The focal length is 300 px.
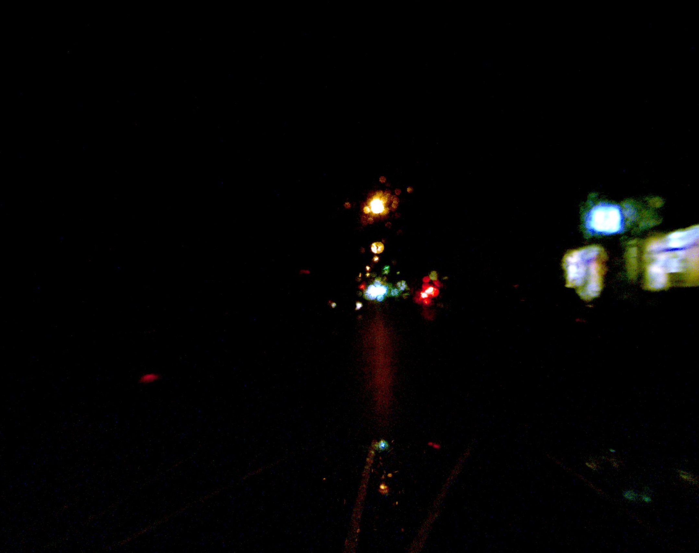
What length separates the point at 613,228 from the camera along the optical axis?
8982mm

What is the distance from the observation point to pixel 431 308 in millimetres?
22714

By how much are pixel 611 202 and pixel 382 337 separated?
913 centimetres

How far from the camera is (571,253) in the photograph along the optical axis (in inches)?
442

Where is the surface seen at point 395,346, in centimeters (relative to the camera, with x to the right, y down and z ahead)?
(146, 204, 848)

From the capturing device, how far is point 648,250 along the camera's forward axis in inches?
314

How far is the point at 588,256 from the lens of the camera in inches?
416

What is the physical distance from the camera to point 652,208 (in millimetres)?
7889

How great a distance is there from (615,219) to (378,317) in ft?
37.2

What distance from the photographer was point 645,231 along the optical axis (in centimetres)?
789

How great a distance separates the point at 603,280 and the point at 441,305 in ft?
33.4

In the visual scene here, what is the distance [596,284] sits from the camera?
10937 mm

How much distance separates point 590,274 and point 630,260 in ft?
7.54

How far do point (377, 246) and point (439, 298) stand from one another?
106 feet

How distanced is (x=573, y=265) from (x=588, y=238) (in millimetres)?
1319

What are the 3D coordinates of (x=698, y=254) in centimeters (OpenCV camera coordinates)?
(910, -58, 683)

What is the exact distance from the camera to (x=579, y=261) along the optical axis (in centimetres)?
1106

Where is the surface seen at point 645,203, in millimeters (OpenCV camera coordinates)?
(8947, -2193, 8133)
